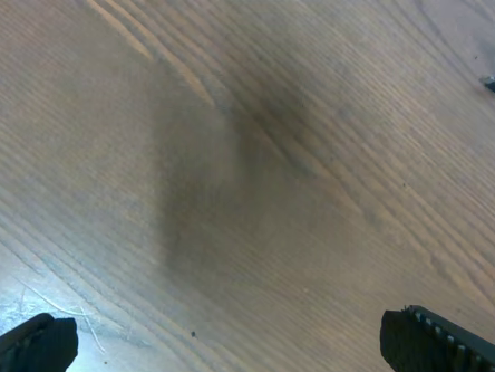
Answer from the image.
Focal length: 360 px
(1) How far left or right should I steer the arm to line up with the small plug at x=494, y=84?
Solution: right 11.1 inches
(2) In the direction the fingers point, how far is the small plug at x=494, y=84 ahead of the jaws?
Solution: ~12.8 inches
